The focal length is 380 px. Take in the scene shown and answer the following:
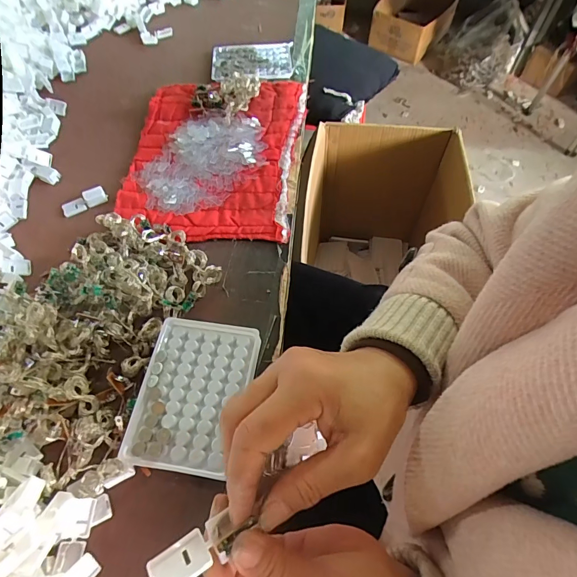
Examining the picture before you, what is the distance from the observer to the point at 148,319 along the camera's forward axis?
394 millimetres

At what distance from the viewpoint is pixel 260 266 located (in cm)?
43.0

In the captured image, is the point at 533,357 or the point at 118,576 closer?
the point at 533,357

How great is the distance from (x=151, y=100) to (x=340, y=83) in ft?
2.166

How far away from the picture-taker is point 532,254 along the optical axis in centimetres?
20.0

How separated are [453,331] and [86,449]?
12.27 inches

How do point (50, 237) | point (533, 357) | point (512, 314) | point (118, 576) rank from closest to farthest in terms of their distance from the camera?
point (533, 357)
point (512, 314)
point (118, 576)
point (50, 237)

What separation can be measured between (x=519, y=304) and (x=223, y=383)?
0.791 feet

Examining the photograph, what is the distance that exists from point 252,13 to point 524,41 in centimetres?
161.4

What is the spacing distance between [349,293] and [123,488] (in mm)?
373

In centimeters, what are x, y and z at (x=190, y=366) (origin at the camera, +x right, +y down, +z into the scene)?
(-9.0, 7.2, 34.7)

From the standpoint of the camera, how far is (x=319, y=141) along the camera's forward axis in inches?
35.24

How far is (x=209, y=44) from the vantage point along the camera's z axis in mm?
699

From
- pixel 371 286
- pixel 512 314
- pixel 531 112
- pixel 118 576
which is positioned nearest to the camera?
pixel 512 314

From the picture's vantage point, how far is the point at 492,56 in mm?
1753

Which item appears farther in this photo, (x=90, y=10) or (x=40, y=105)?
(x=90, y=10)

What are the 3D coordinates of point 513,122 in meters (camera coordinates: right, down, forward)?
(0.999, -0.737, 1.670)

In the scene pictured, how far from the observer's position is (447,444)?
0.203 m

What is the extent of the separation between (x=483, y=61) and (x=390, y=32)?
0.465 meters

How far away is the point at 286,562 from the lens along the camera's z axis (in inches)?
7.43

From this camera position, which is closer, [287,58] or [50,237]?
[50,237]

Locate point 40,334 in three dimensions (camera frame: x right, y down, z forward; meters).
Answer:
(-0.222, 0.041, 0.337)

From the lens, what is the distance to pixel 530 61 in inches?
67.60
